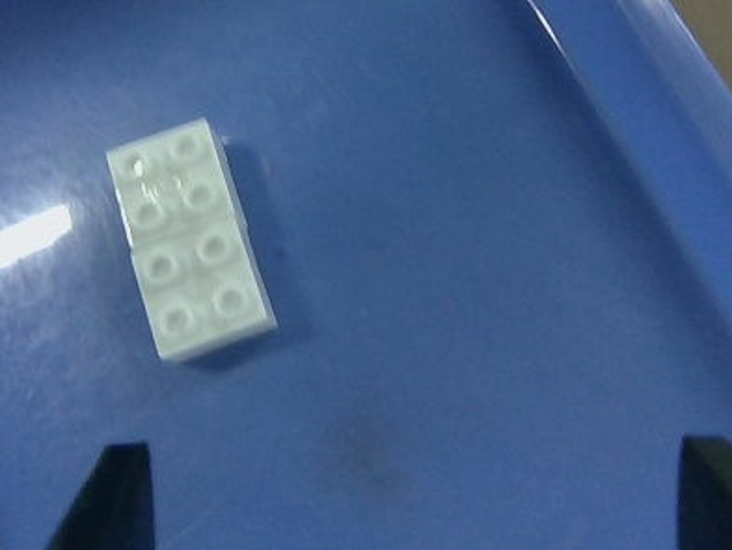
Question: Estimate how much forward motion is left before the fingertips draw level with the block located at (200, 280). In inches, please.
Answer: 3.4

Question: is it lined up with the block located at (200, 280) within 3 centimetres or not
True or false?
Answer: false

